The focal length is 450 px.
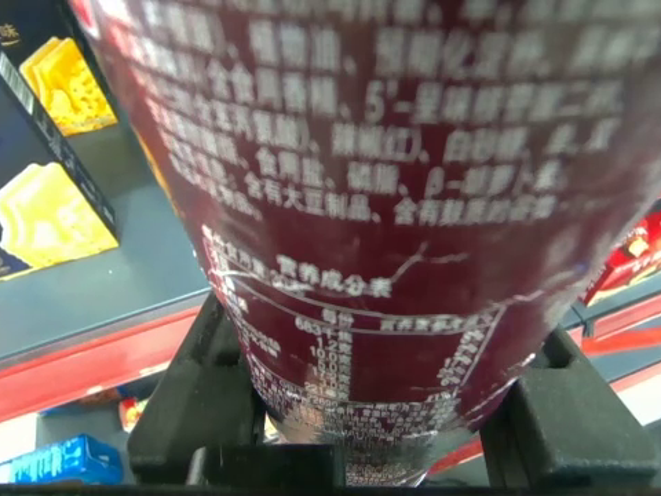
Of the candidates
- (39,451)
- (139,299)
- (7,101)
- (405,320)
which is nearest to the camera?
(405,320)

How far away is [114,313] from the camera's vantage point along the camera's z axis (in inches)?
12.56

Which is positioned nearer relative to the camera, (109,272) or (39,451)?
(109,272)

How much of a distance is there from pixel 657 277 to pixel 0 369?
3.123 feet

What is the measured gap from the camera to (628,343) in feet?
3.415

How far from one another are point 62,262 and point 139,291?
0.236 feet

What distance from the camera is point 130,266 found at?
1.119 feet

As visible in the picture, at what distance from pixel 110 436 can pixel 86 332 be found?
0.416 metres

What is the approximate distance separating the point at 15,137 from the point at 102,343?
0.468 ft

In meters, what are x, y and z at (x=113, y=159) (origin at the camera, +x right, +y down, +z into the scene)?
(-0.196, -0.080, 0.410)

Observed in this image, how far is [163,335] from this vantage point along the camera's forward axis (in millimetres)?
323

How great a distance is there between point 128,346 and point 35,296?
8.2 cm

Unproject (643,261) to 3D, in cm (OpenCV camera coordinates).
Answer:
(49.1, 2.1, 72.0)

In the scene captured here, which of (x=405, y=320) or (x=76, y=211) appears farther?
(x=76, y=211)

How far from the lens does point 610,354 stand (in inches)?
41.03

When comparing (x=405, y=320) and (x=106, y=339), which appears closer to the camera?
(x=405, y=320)

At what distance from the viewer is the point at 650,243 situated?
722 millimetres

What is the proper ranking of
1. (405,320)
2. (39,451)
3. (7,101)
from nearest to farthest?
(405,320) < (7,101) < (39,451)

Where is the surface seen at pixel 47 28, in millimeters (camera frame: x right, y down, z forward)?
(-224, -174, 359)

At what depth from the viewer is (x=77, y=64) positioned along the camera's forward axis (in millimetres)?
387

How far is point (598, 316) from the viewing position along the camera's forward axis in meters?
0.773

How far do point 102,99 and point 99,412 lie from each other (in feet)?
1.505

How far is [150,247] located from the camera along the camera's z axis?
351mm
